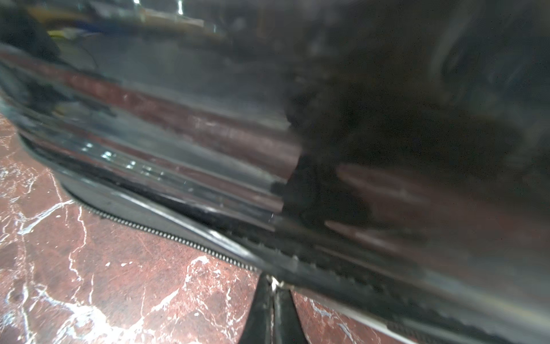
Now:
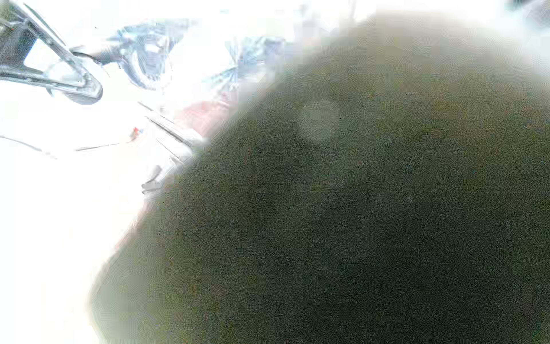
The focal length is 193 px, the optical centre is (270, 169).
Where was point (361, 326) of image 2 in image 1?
moved
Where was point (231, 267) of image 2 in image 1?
moved
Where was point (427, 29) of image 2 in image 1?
out of view
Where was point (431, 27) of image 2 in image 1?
out of view
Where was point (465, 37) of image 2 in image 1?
out of view
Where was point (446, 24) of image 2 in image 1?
out of view
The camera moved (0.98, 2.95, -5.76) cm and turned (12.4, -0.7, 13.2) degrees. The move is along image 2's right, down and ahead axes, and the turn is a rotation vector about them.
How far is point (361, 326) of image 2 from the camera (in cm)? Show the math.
Same point in image 1: it moved, so can't triangulate
Depth by eye ≈ 5.0 cm
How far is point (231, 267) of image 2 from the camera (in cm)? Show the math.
Same point in image 1: it moved, so can't triangulate
Depth by eye ≈ 6.1 cm
